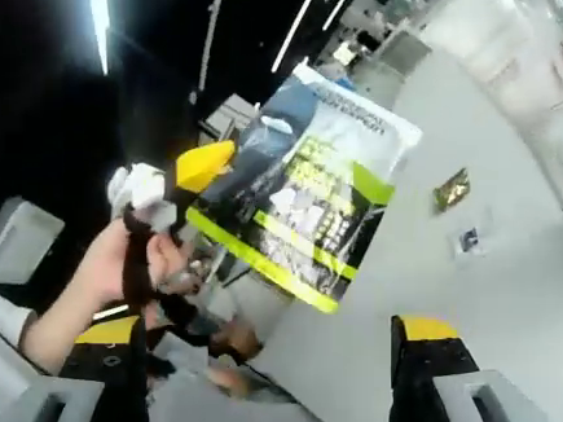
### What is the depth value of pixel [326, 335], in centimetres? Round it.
approximately 38 cm

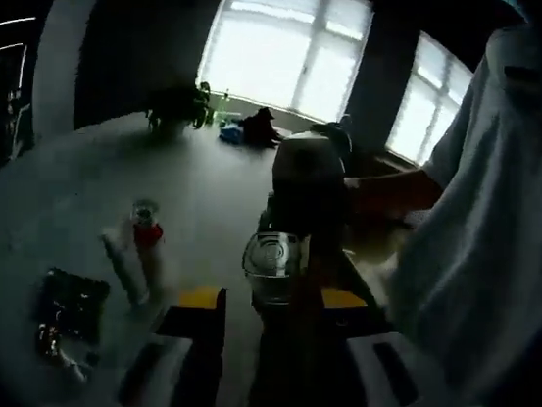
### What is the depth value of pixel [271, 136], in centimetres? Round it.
approximately 121 cm

